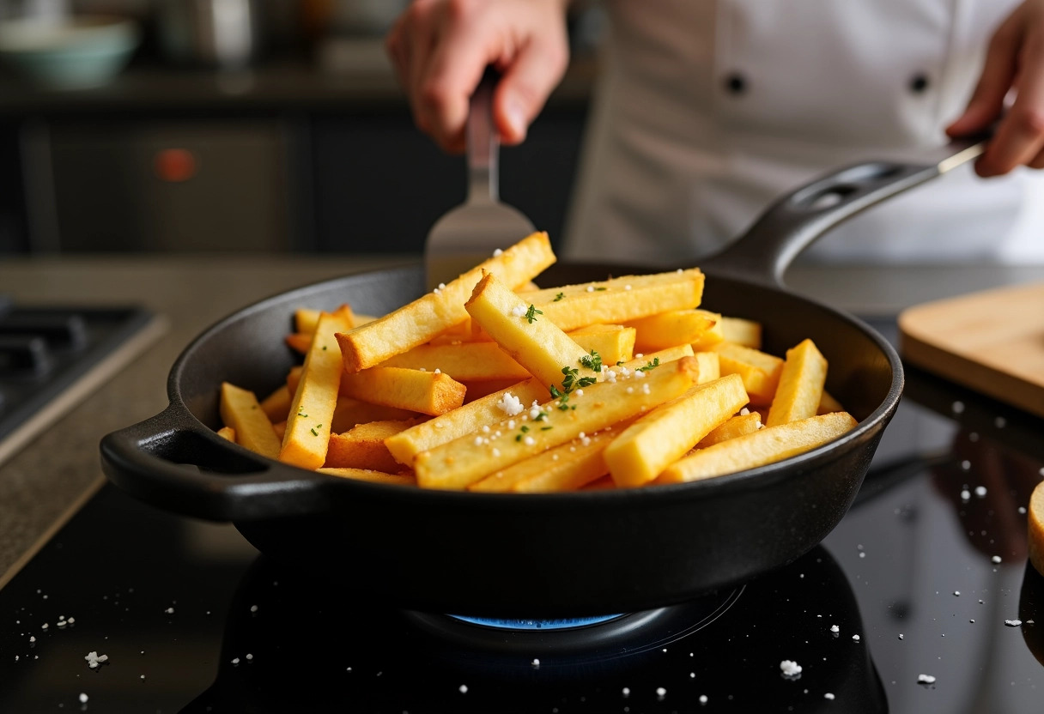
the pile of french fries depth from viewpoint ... 0.650 m
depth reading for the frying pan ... 0.554 m
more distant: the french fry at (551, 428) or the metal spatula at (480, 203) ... The metal spatula
